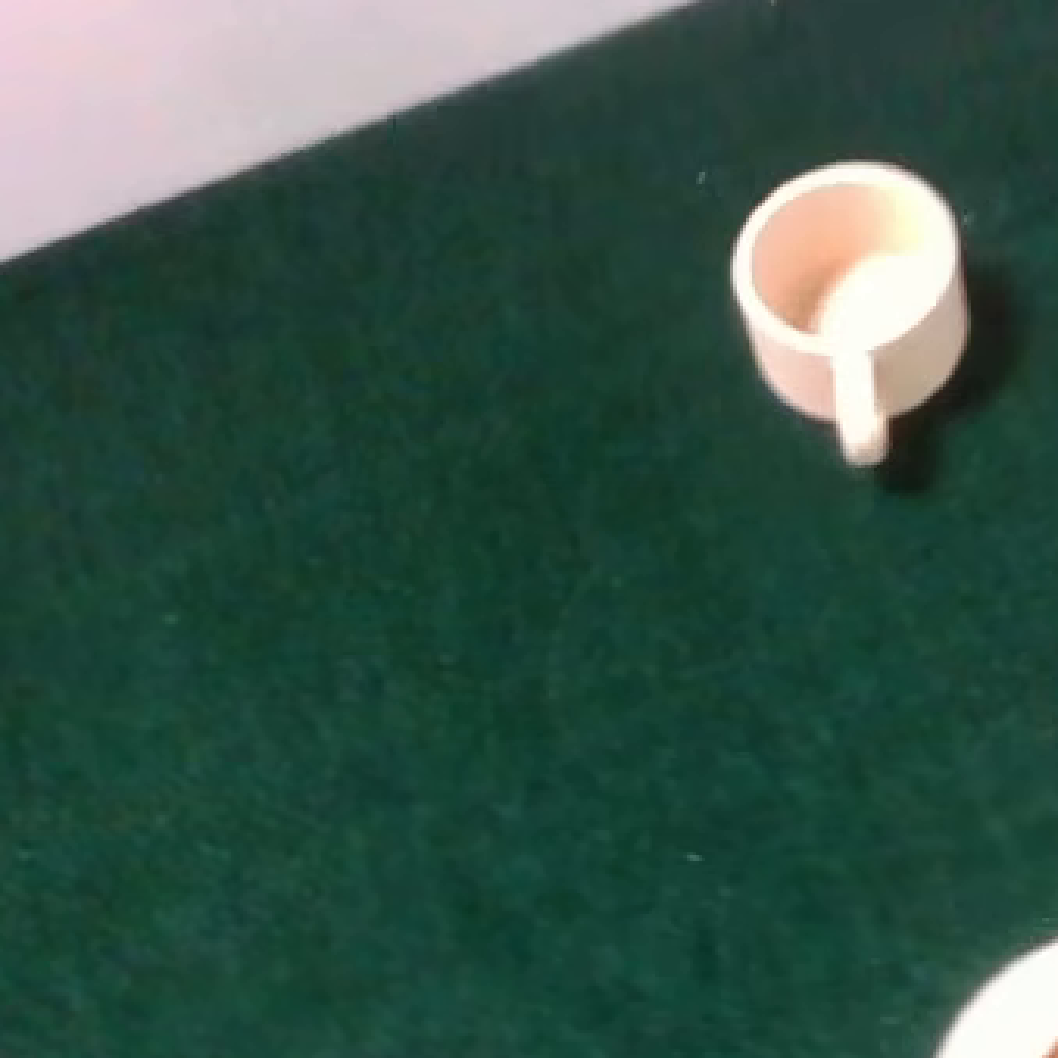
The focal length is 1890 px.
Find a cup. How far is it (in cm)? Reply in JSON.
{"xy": [844, 266], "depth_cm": 45.5}
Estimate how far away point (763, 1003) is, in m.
0.41
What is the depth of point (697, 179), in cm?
49.6
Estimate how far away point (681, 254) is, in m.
0.49
